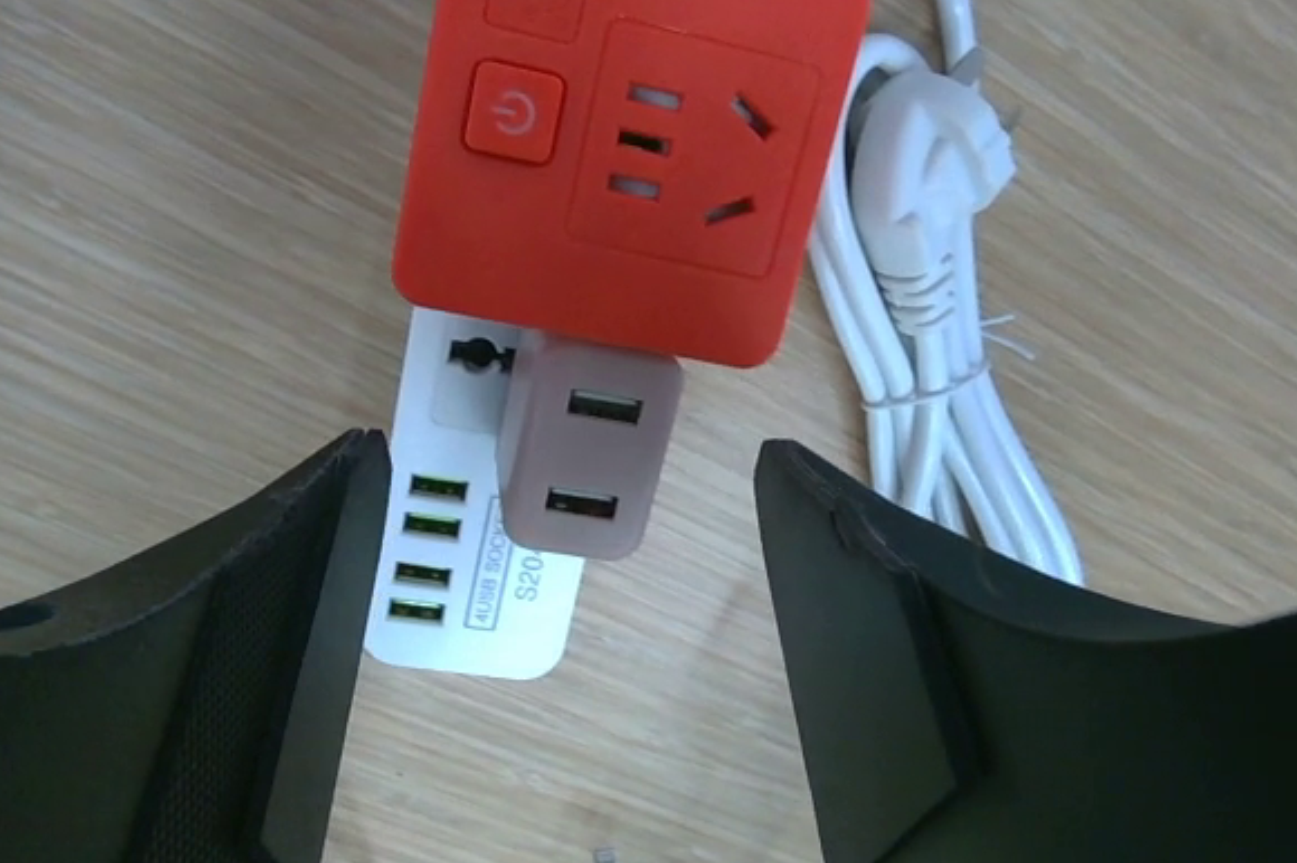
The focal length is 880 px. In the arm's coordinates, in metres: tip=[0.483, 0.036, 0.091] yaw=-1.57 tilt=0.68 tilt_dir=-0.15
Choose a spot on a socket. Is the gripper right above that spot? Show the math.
Socket: pixel (470, 602)
Spot straight below the gripper: (570, 459)
Offset right in the image ~ -0.017 m
Offset up in the image ~ -0.050 m
Image right, in the arm's axes = (cos(yaw), sin(yaw)) = (cos(-1.57), sin(-1.57)) = (0.001, -1.000)
Image up, in the arm's axes = (-sin(yaw), cos(yaw)) = (1.000, 0.001)
Move = offset right * image right + offset up * image up = -0.017 * (0.001, -1.000) + (-0.050) * (1.000, 0.001) = (-0.050, 0.017) m
Target = tip + move = (0.483, 0.036) + (-0.050, 0.017) = (0.433, 0.053) m
Length of the move = sqrt((-0.050)**2 + 0.017**2) = 0.053 m
Lined up (within 0.02 m)? 0.053 >= 0.02, so no
